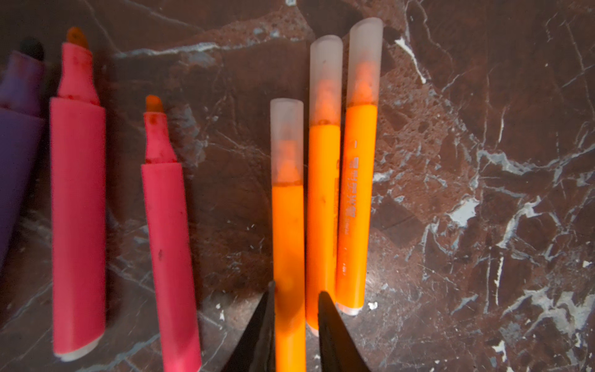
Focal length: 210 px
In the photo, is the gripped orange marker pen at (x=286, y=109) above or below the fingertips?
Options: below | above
above

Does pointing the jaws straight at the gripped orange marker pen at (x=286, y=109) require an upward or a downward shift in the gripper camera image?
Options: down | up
up

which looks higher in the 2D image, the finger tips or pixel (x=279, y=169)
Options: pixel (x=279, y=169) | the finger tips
pixel (x=279, y=169)

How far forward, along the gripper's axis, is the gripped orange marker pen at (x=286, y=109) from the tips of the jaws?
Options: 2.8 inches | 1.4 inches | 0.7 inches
1.4 inches

